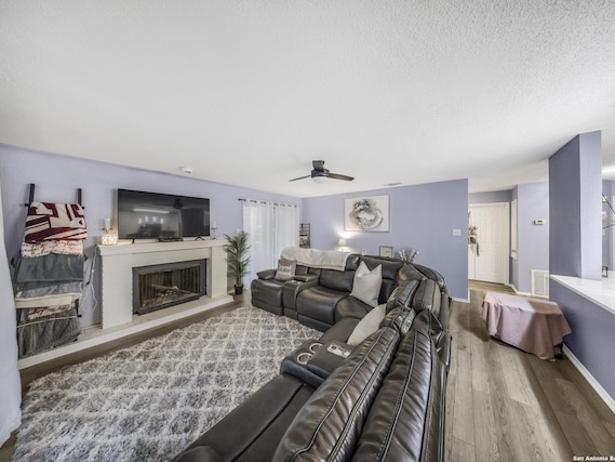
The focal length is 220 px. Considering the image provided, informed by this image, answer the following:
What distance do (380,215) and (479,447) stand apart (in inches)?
155

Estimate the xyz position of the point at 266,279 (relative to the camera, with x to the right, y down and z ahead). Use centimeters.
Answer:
(-67, 84, 375)

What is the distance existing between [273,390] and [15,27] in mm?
2169

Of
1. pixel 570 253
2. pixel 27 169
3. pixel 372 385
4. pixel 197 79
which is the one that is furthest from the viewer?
pixel 27 169

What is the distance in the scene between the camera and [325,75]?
126cm

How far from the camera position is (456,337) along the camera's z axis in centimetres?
259

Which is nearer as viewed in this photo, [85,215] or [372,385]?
[372,385]

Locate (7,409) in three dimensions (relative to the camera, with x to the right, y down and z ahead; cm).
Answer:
(-201, 121, 159)

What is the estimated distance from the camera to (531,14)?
33.3 inches

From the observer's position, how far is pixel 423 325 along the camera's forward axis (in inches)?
49.6

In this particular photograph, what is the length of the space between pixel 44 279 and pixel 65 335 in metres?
0.66

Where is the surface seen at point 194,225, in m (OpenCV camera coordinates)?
(-1.94, -0.09, 3.88)

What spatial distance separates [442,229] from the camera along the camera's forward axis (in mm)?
4045

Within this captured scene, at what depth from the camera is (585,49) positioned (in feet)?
3.24

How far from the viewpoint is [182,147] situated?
2.52m

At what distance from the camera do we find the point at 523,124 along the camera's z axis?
174 cm

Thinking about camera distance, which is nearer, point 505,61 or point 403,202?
point 505,61

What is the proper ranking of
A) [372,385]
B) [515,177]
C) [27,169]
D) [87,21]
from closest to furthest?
[372,385] → [87,21] → [27,169] → [515,177]

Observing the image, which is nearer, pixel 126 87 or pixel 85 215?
pixel 126 87

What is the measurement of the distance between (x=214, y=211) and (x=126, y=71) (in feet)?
10.5

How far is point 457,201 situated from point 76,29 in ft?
15.8

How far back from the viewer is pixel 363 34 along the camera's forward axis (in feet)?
3.24

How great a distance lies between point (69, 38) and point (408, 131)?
7.34 feet
